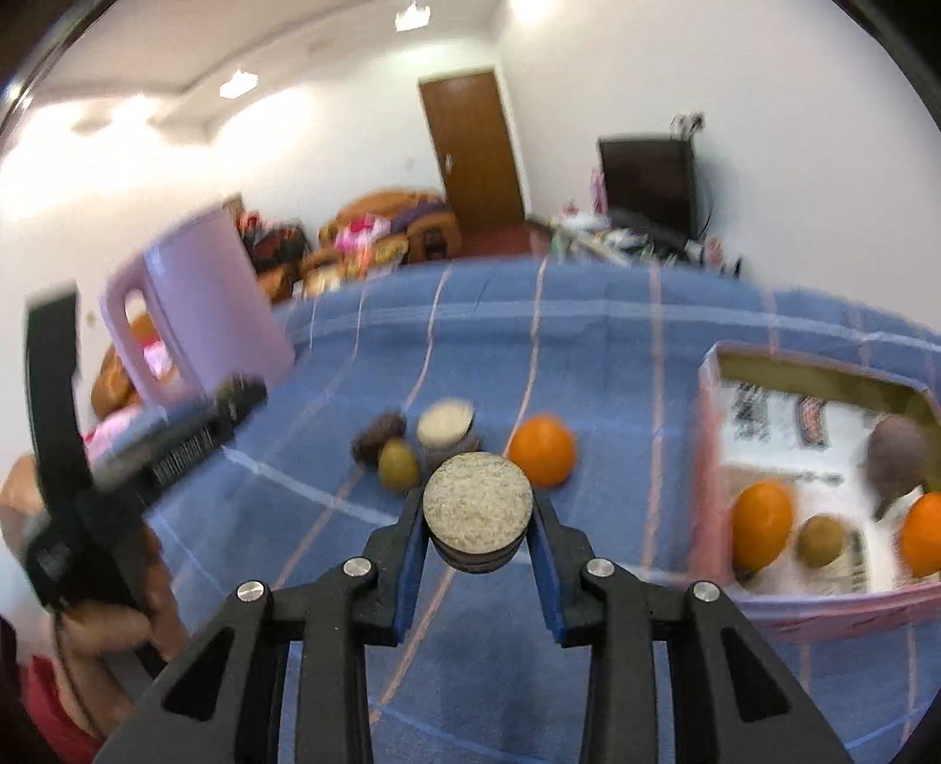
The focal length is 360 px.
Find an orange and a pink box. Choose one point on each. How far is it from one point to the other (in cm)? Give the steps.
Orange: pixel (541, 450), depth ≈ 17.8 cm
Pink box: pixel (712, 471), depth ≈ 12.5 cm
Offset across the image ≈ 6.5 cm
Depth offset = 17.8 - 12.5 = 5.3 cm
Straight-line distance = sqrt(offset across the image^2 + depth offset^2) = sqrt(6.5^2 + 5.3^2) = 8.4 cm
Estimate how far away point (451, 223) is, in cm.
294.3
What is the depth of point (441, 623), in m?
0.14
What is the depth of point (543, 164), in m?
2.88
